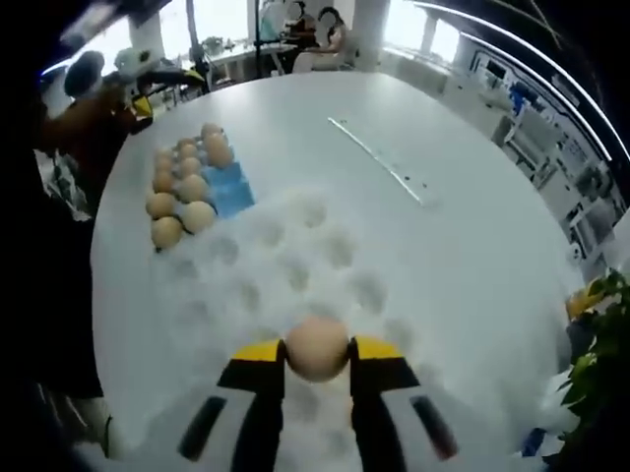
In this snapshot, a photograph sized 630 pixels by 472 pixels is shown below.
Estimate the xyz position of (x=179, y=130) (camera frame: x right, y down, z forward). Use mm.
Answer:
(-352, -287, 383)

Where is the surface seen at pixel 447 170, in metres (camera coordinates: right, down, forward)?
(0.258, -0.143, 0.335)

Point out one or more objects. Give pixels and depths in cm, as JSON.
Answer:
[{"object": "tan egg", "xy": [317, 348], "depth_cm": 9.6}, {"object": "white moulded tray", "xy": [295, 256], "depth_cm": 19.5}]

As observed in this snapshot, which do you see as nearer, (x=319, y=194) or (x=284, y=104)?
(x=319, y=194)

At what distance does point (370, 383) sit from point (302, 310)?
0.359 feet

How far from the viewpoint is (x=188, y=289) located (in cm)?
17.4

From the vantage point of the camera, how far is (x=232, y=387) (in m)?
0.060

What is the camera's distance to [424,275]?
0.219 meters

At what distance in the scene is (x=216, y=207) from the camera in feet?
0.726

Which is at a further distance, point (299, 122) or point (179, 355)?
point (299, 122)

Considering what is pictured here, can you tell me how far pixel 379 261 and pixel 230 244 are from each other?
0.152 m

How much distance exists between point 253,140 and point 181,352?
1.162 feet

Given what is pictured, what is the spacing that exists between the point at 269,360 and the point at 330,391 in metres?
0.097

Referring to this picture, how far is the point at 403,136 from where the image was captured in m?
0.384

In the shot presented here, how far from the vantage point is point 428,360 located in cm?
16.9

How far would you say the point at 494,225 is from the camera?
27.3 centimetres

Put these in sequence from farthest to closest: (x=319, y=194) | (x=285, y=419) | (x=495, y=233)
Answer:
(x=495, y=233)
(x=319, y=194)
(x=285, y=419)

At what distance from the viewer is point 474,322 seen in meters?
0.189
